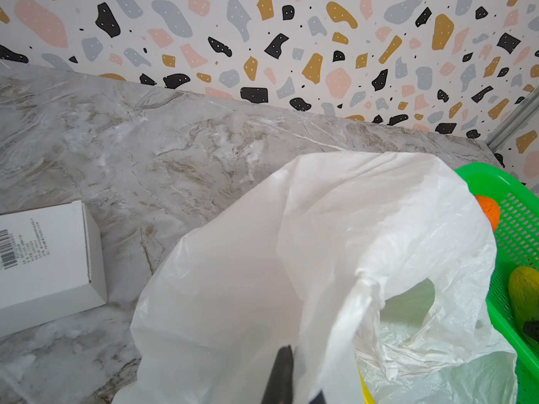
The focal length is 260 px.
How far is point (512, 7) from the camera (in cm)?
47.8
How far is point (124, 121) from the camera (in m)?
0.404
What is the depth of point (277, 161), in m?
0.448
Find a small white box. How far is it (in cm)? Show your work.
Pixel: (24, 275)
Edges: (8, 213), (27, 327)
Size in pixels = sqrt((27 - 8)^2 + (327 - 213)^2) = 116 px
Actual size: about 9.9 cm
Depth = focal length * actual size / size in pixels = 260 * 9.9 / 116 = 22.2 cm
